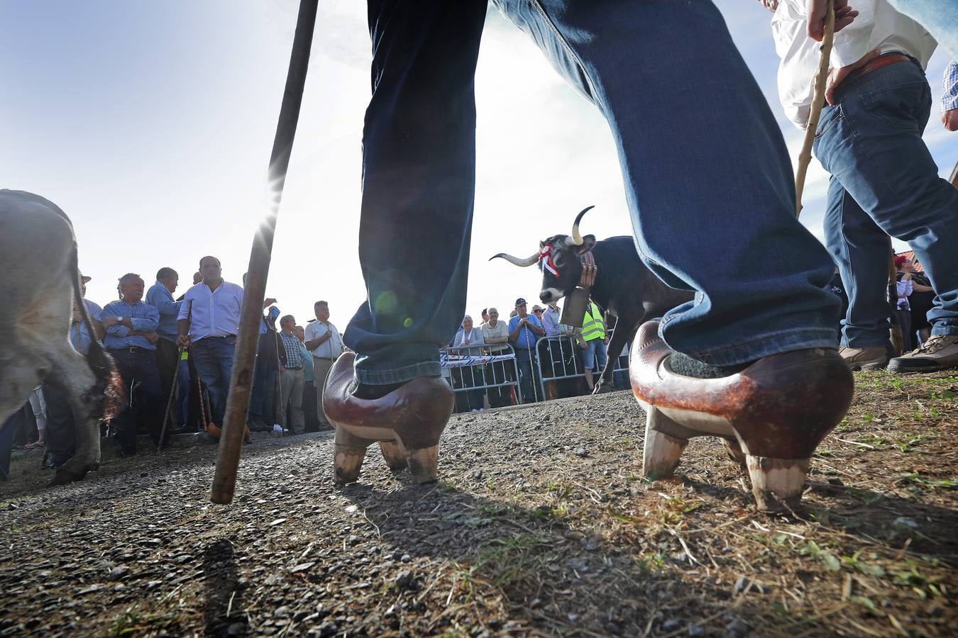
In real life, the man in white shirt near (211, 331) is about 146cm long.
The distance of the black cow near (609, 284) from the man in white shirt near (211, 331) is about 346cm.
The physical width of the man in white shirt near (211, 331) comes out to 52cm.
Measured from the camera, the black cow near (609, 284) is 483cm away.
